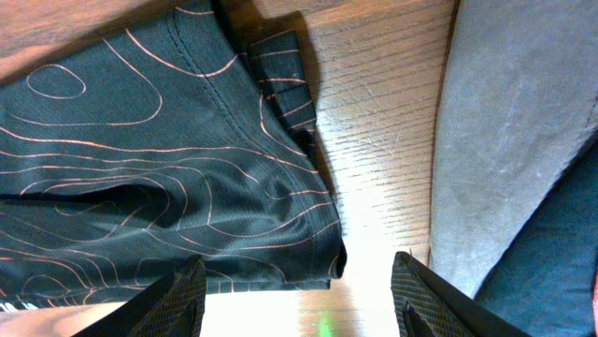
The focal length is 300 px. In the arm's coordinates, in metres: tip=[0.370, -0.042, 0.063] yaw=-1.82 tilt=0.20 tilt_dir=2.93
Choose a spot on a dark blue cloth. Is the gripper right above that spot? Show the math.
Dark blue cloth: pixel (561, 272)
Where the gripper would land: (295, 166)
Error right in the image ≈ 0.133 m
Error up in the image ≈ -0.048 m
Image right, in the arm's axes = (cos(yaw), sin(yaw)) = (cos(-1.82), sin(-1.82)) = (-0.247, -0.969)
Image up, in the arm's axes = (-sin(yaw), cos(yaw)) = (0.969, -0.247)
Move = error right × image right + error up × image up = 0.133 × (-0.247, -0.969) + (-0.048) × (0.969, -0.247) = (-0.079, -0.117) m
Goal = tip + move = (0.370, -0.042) + (-0.079, -0.117) = (0.291, -0.159) m
Distance to move = √((-0.079)² + (-0.117)²) = 0.141 m
Lined up (within 0.02 m)? 0.141 ≥ 0.02, so no
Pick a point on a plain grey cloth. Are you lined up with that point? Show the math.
Plain grey cloth: pixel (505, 140)
Where the gripper would land: (295, 166)
Error right in the image ≈ 0.095 m
Error up in the image ≈ 0.014 m
Image right, in the arm's axes = (cos(yaw), sin(yaw)) = (cos(-1.82), sin(-1.82)) = (-0.247, -0.969)
Image up, in the arm's axes = (-sin(yaw), cos(yaw)) = (0.969, -0.247)
Move = error right × image right + error up × image up = 0.095 × (-0.247, -0.969) + 0.014 × (0.969, -0.247) = (-0.010, -0.096) m
Goal = tip + move = (0.370, -0.042) + (-0.010, -0.096) = (0.360, -0.138) m
Distance to move = √((-0.010)² + (-0.096)²) = 0.097 m
Lined up (within 0.02 m)? 0.097 ≥ 0.02, so no
